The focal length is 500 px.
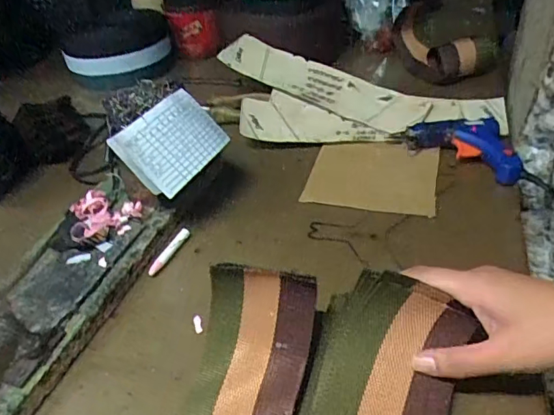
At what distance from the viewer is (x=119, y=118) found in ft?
1.510

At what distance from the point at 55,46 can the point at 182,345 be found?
64.8cm

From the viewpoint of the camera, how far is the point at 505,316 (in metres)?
0.301

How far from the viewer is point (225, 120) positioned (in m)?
0.653

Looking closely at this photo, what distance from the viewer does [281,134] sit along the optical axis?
599 millimetres

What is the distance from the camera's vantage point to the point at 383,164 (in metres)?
0.560

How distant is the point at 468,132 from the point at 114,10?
1.871 ft

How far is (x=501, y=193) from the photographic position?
0.495m

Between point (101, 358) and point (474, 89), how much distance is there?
25.38 inches

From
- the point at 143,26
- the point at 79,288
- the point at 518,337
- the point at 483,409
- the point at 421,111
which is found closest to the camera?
the point at 518,337

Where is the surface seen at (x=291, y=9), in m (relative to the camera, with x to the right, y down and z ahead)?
(0.023, -0.315, 0.790)

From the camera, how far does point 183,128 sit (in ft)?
1.522

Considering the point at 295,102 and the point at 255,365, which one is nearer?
the point at 255,365

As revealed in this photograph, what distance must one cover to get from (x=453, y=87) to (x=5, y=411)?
686 mm

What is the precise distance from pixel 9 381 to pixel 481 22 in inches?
36.26

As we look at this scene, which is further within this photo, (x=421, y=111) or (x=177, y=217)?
(x=421, y=111)

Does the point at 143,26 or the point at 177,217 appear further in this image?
the point at 143,26

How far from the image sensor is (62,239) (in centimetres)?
46.5

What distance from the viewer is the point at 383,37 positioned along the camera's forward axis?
80.0 centimetres

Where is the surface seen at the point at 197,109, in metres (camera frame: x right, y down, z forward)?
(-0.078, -0.095, 0.483)

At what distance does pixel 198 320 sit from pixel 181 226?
11.7 cm

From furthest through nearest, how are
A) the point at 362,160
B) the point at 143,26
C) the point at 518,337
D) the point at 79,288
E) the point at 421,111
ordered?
the point at 143,26
the point at 421,111
the point at 362,160
the point at 79,288
the point at 518,337

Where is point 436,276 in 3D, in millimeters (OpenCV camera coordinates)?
(104, 45, 323)
